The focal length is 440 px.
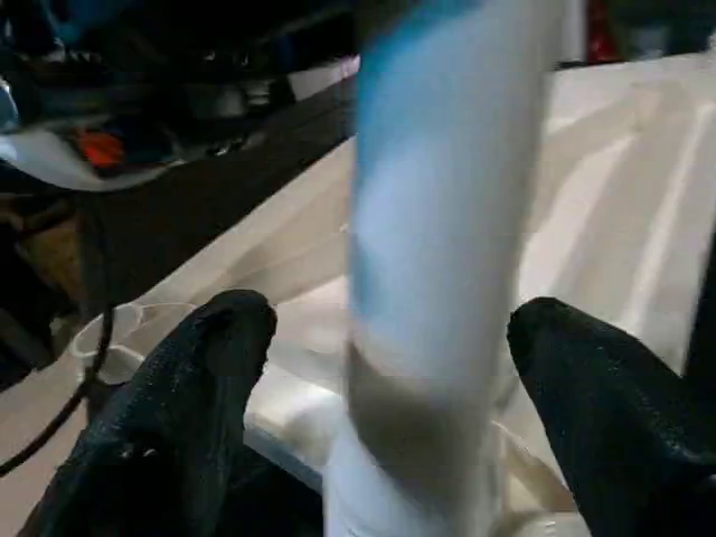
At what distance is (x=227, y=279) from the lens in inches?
13.83

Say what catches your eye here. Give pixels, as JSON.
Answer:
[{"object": "leg", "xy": [436, 224]}]

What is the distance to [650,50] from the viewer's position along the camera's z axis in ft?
1.88
